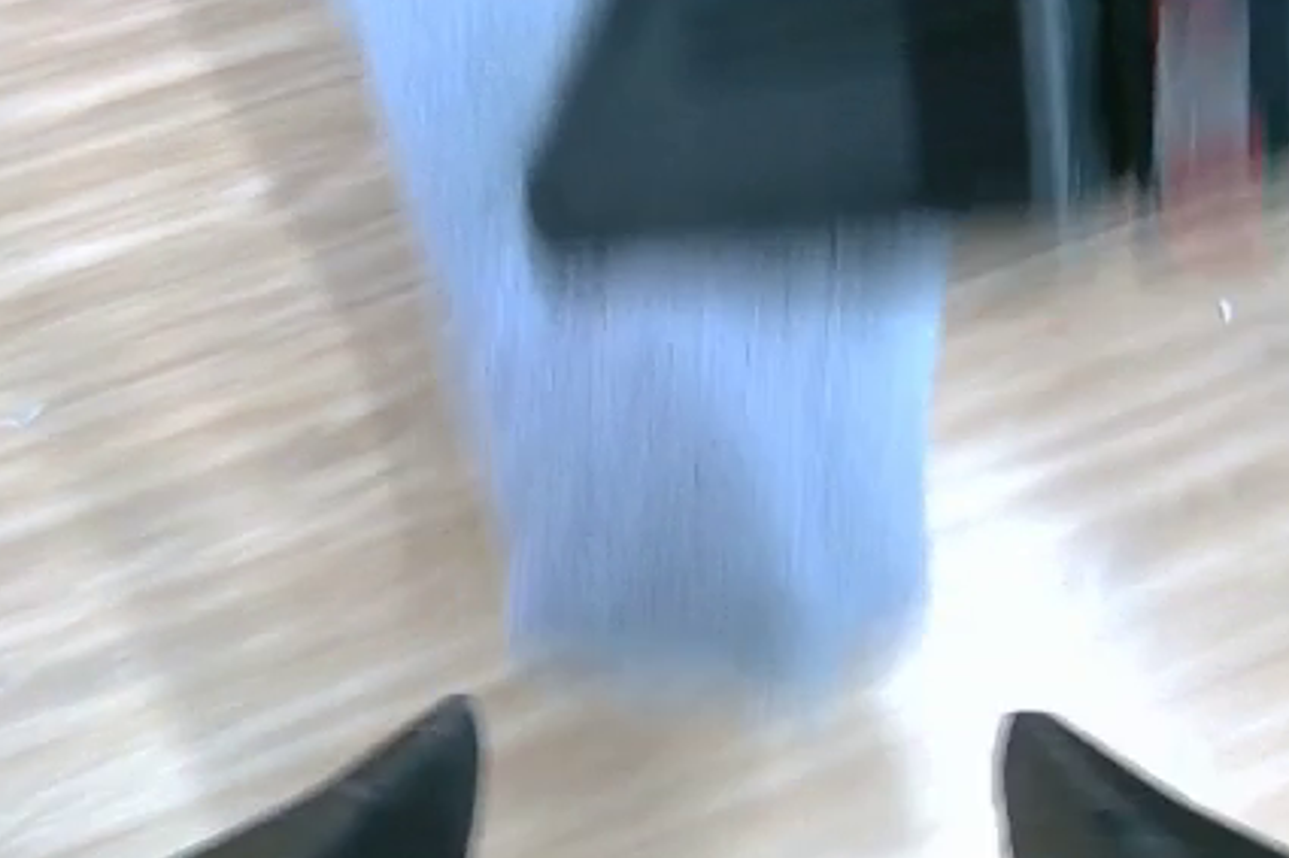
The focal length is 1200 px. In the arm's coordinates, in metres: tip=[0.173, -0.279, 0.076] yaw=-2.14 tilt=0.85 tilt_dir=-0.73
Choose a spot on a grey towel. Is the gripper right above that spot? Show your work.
Grey towel: at (693, 416)
Going straight down, the gripper lands at: (692, 683)
Gap right in the picture ≈ -0.004 m
Gap up in the picture ≈ 0.042 m
Picture right, in the arm's axes = (cos(yaw), sin(yaw)) = (cos(-2.14), sin(-2.14)) = (-0.539, -0.842)
Picture up, in the arm's axes = (-sin(yaw), cos(yaw)) = (0.842, -0.539)
Move = gap right × picture right + gap up × picture up = -0.004 × (-0.539, -0.842) + 0.042 × (0.842, -0.539) = (0.038, -0.019) m
New position = tip + move = (0.173, -0.279) + (0.038, -0.019) = (0.211, -0.298) m
Length of the move = √(0.038² + (-0.019)²) = 0.042 m
Lined up (within 0.02 m)? 0.042 ≥ 0.02, so no
